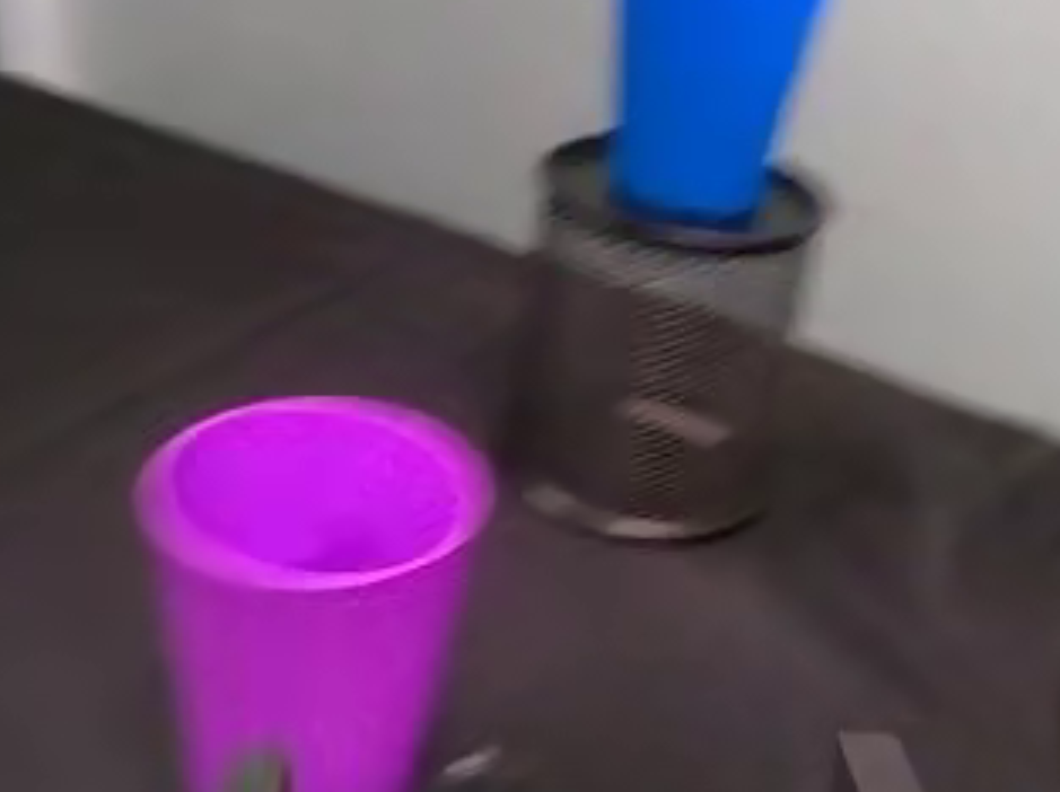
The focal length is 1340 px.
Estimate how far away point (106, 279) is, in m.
0.515
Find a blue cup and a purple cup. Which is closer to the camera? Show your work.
Blue cup: pixel (726, 52), depth ≈ 34.7 cm
Purple cup: pixel (313, 617), depth ≈ 22.9 cm
Comparison: 22.9 < 34.7
Closer: purple cup
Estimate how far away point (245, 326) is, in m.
0.492
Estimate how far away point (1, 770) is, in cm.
28.8
